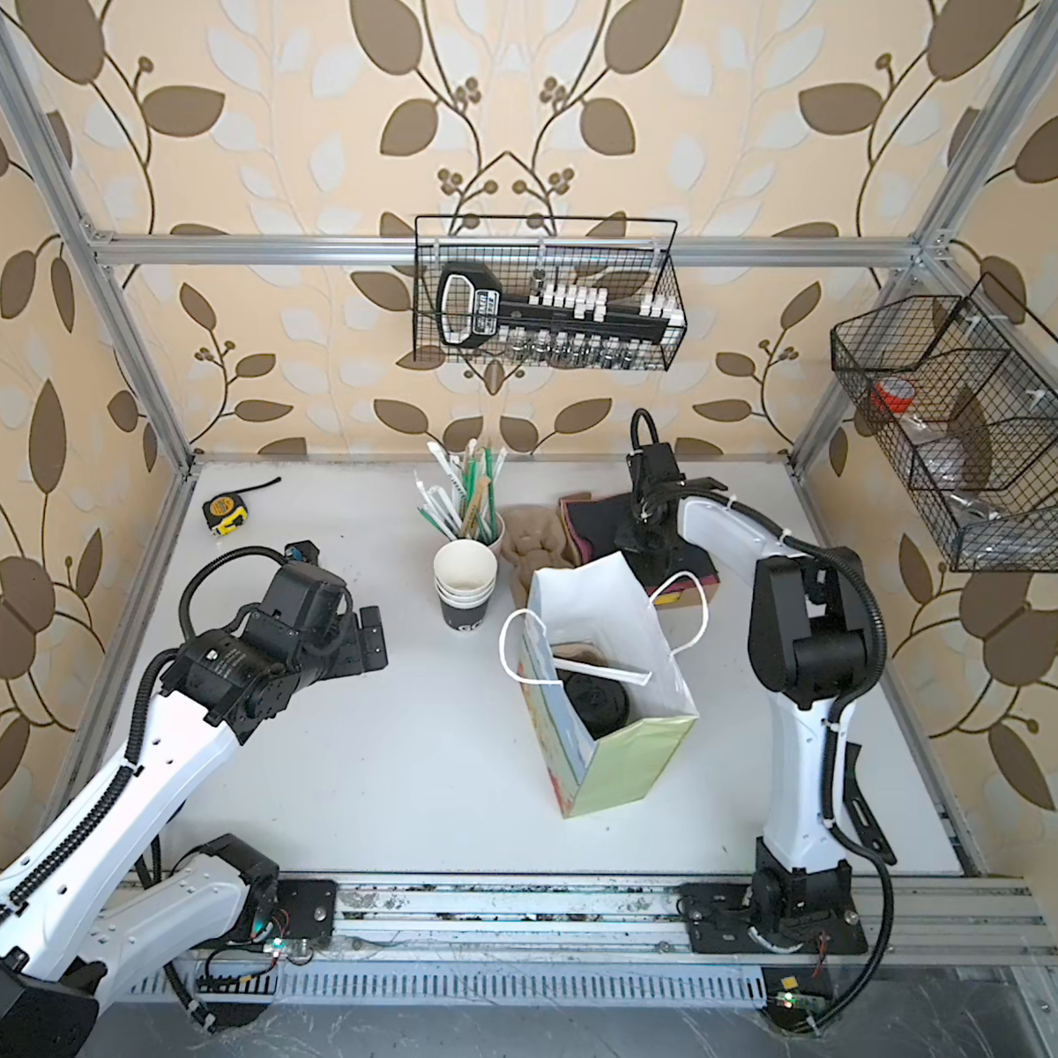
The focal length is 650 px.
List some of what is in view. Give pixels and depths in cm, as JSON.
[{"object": "pink cup with straws", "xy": [471, 510], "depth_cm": 93.4}, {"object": "black socket set tool", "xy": [473, 310], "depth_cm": 85.8}, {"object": "yellow black tape measure", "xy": [222, 513], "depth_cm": 111.0}]
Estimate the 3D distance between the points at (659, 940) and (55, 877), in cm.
64.4
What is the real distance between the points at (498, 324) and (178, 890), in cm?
73.4
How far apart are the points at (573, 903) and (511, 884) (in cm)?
7.5
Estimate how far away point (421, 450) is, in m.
0.898
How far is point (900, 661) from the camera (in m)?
1.007
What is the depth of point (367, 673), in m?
0.690
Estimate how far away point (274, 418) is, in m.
1.199
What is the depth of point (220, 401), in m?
1.173
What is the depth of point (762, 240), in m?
0.923
